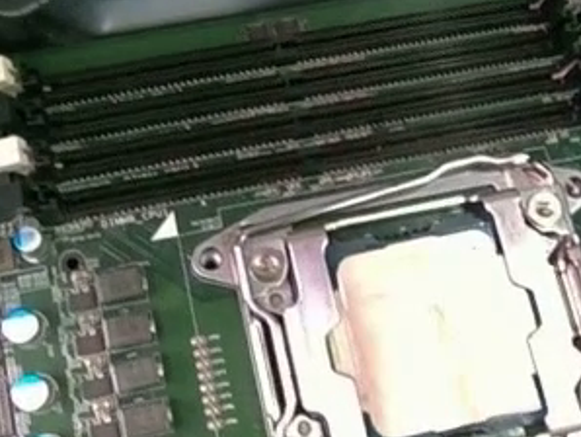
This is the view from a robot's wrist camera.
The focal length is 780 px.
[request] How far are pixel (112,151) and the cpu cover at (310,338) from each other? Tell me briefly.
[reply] 6.5 centimeters or so.
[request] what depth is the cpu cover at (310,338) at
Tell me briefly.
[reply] Looks like 17.7 centimeters.
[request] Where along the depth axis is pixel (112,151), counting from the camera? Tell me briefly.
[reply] Pixel (112,151) sits about 18.6 centimeters away.
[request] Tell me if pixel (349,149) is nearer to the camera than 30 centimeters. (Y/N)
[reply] Y.
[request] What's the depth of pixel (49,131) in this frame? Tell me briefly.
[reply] It's 18.4 centimeters away.
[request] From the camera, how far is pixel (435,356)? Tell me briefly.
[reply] Approximately 17.7 centimeters.
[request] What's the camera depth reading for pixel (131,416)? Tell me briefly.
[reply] Pixel (131,416) sits about 16.8 centimeters away.
